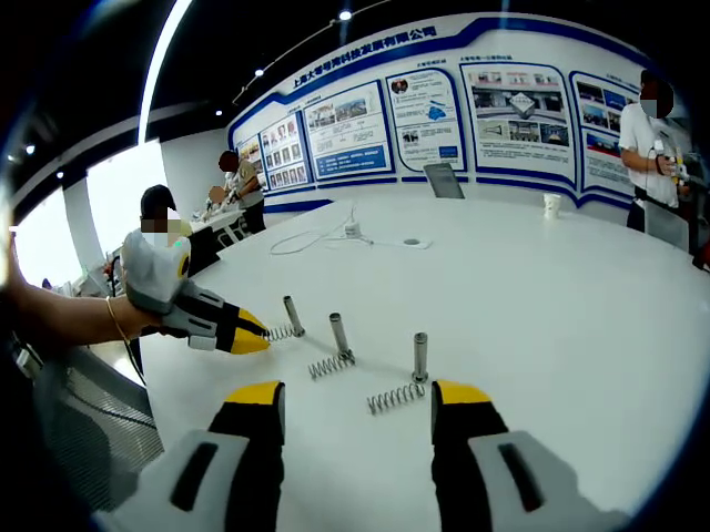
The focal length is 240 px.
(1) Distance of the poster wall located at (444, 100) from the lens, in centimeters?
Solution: Roughly 156.9 cm.
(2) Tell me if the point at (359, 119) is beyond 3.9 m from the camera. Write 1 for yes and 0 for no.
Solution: 0
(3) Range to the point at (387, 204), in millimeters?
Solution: Roughly 1003 mm.
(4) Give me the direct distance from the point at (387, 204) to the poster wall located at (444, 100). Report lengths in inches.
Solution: Roughly 59.9 in.
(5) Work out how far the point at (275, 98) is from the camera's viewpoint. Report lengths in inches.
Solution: Roughly 102.0 in.
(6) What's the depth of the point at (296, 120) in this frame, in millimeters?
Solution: Roughly 2615 mm.
